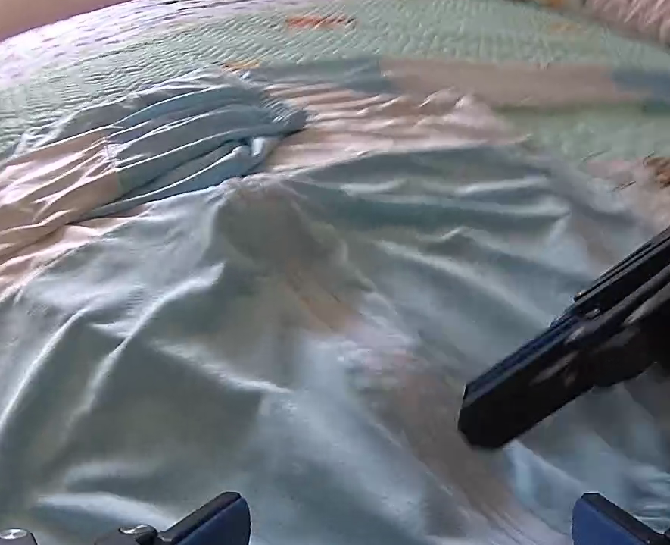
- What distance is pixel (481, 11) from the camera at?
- 91.8 centimetres
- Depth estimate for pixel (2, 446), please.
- 18.5 centimetres
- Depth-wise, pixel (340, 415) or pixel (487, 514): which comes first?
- pixel (487, 514)
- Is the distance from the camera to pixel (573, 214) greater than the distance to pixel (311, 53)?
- no
